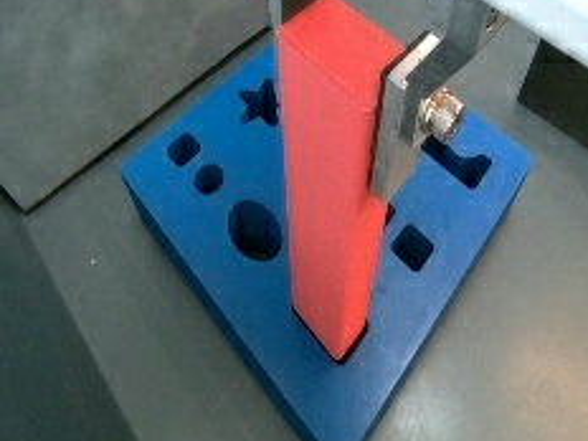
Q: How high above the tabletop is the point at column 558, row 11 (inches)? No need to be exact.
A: 9 inches
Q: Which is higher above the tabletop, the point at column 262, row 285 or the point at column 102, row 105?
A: the point at column 262, row 285
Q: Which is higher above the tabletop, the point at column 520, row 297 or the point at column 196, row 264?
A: the point at column 196, row 264
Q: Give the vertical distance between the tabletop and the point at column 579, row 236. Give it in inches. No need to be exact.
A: 0 inches
